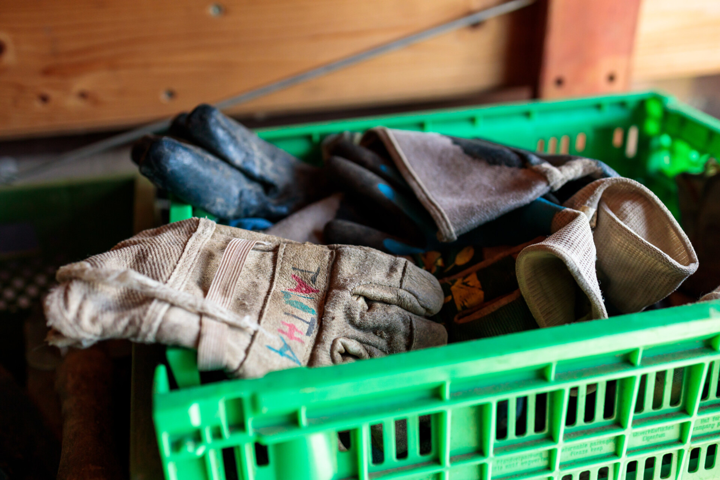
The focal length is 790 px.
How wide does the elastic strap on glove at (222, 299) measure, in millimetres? 13
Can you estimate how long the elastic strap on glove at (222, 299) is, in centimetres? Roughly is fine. 7
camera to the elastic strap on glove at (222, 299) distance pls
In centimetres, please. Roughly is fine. 43
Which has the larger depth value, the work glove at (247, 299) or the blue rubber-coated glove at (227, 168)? blue rubber-coated glove
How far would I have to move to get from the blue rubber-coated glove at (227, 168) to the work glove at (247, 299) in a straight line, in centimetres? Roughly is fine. 16
